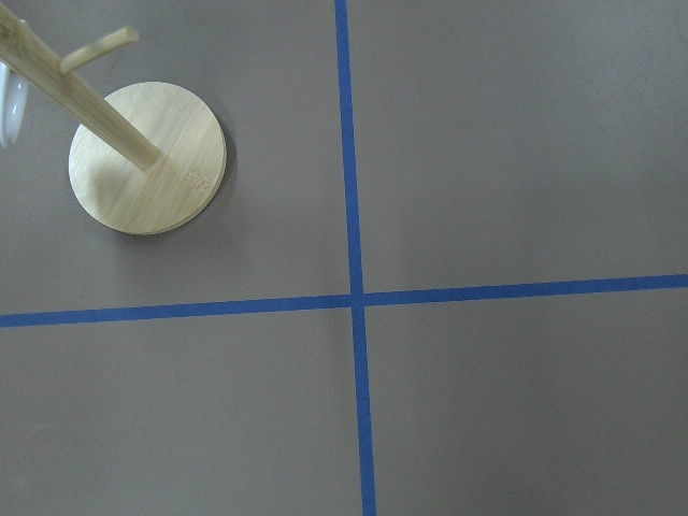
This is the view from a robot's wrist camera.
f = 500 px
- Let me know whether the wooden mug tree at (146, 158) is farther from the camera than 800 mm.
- No
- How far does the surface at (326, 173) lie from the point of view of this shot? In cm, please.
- About 40.6 cm
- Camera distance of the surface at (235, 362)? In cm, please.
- About 38.8 cm
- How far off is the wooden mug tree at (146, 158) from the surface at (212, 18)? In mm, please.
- About 142 mm
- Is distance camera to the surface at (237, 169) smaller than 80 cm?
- Yes
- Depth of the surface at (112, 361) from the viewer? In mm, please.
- About 393 mm
